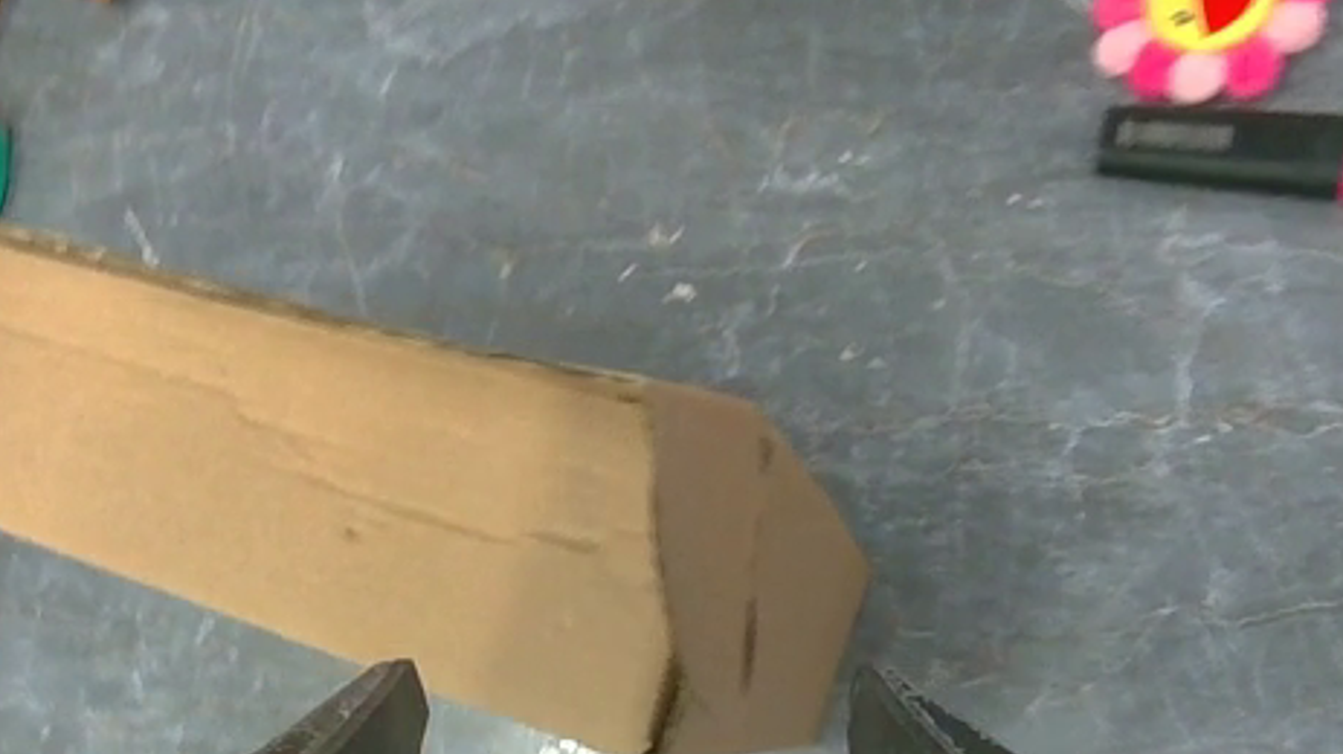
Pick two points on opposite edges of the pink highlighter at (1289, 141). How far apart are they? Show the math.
Actual span ≈ 2.4 cm
Opposite edges: (1287, 193), (1291, 114)
Span in the image = √((1291 - 1287)² + (193 - 114)²) = 79 px
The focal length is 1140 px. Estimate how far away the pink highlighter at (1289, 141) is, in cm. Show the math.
Depth = focal length × actual span / span in the image = 1140 × 2.4 / 79 = 34.6 cm
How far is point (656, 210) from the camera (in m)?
0.417
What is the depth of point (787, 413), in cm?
38.7
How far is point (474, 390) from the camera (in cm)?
20.8
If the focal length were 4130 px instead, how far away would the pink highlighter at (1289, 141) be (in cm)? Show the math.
Depth = focal length × actual span / span in the image = 4130 × 2.4 / 79 = 125.5 cm
